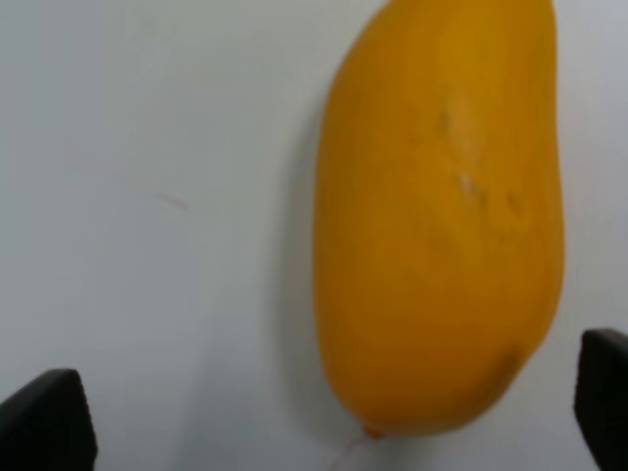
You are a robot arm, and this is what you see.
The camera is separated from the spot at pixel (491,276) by 123 mm.
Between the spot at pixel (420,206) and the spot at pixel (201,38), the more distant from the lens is the spot at pixel (201,38).
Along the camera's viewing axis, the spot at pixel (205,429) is 187 mm out.
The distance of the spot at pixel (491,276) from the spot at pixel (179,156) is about 114 mm.
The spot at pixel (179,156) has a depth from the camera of 196 mm.
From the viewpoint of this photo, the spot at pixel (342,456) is 182 mm away.
